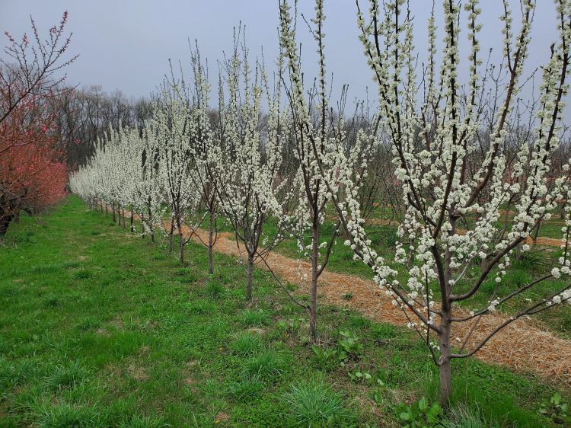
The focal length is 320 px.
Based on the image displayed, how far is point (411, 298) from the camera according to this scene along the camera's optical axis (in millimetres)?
3158

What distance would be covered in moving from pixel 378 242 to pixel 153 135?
30.0 feet

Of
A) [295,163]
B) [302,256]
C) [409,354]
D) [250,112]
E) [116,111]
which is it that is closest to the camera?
[409,354]

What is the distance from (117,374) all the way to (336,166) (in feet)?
12.3

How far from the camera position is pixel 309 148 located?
4945 mm

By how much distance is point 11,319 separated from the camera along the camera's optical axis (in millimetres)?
5359

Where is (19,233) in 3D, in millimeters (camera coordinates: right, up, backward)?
(-11448, -835, -13859)

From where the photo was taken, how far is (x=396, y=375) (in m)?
3.87

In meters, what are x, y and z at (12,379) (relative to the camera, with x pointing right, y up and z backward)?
(-3.18, -1.93, -3.75)

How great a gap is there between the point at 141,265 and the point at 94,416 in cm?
682

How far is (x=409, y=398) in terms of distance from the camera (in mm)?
3414

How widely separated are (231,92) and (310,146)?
2.40 metres

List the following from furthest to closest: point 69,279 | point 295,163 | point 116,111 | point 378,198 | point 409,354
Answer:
point 116,111 → point 378,198 → point 295,163 → point 69,279 → point 409,354

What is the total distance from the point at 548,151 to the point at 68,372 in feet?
17.2

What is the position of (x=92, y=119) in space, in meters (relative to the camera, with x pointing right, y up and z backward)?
(-35.55, 17.32, -59.34)

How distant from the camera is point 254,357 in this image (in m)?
4.19

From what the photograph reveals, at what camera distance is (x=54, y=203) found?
2119 cm

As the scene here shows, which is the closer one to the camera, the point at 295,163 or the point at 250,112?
the point at 250,112

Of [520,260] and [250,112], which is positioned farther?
[520,260]

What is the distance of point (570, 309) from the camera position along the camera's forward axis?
18.1 ft

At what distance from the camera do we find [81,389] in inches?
138

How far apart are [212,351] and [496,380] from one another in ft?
11.8

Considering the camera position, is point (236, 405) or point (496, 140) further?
point (236, 405)
